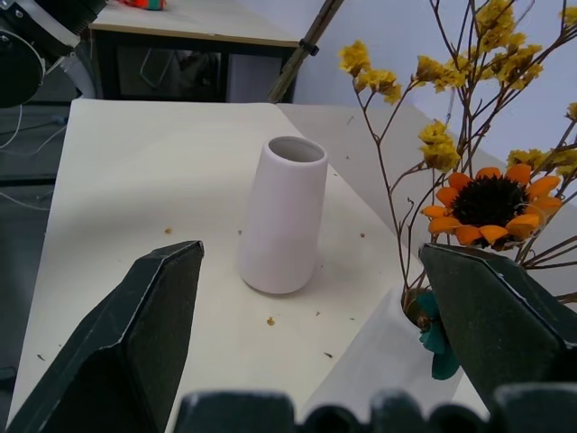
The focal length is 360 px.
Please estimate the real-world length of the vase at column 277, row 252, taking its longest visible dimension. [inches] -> 5.7 in
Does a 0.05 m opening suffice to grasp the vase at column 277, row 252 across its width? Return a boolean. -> False
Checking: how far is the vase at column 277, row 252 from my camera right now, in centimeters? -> 31.6 cm
